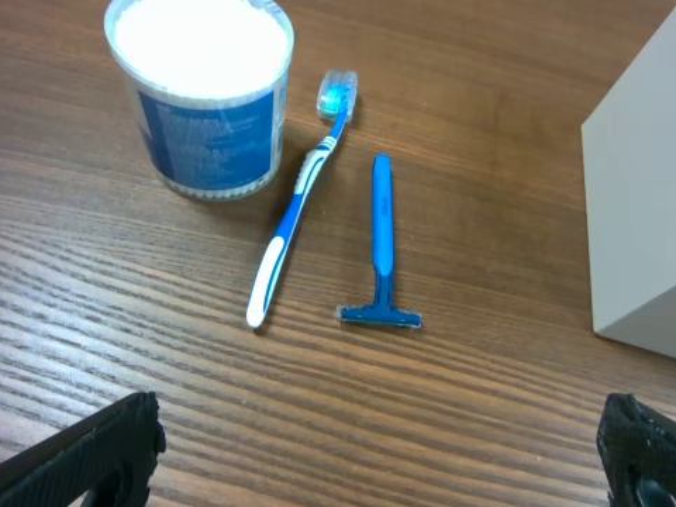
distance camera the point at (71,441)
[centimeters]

7.5 centimeters

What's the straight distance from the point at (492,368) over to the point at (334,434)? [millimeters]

88 millimeters

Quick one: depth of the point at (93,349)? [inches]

8.4 inches

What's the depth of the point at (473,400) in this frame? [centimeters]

22.2 centimeters

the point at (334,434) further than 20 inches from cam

no

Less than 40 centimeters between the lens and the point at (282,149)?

yes

